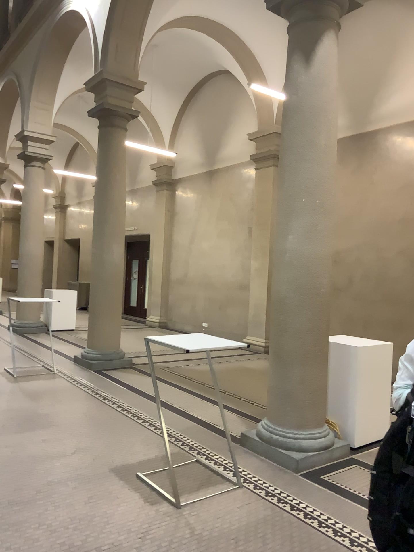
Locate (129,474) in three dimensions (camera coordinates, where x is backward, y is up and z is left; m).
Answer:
(-3.58, -1.59, 0.60)

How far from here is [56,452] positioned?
390cm

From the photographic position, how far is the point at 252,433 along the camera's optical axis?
425 centimetres

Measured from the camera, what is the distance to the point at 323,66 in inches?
161

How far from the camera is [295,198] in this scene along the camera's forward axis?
13.5ft

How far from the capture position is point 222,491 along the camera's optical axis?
3416mm

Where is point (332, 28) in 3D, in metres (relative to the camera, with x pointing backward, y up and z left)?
(-4.14, 2.18, -1.13)

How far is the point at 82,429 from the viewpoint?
14.7ft

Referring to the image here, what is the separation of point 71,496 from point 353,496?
2.06 metres

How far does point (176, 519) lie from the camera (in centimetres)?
301

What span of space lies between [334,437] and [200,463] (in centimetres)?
128

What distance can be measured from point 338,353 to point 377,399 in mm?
639

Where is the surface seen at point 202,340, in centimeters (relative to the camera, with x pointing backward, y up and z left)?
(-351, -54, 3)

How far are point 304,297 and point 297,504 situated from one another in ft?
5.38

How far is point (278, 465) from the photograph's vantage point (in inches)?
153

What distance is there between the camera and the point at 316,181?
402 cm

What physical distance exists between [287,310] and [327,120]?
5.63ft
